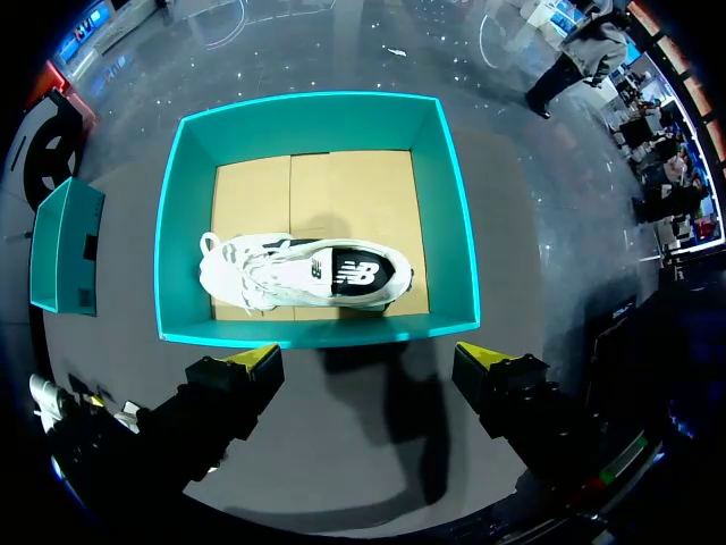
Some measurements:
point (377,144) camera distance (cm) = 37.1
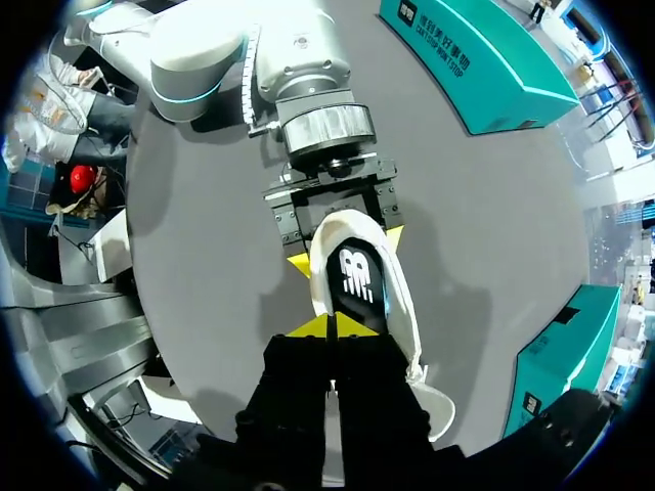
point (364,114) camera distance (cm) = 12.7
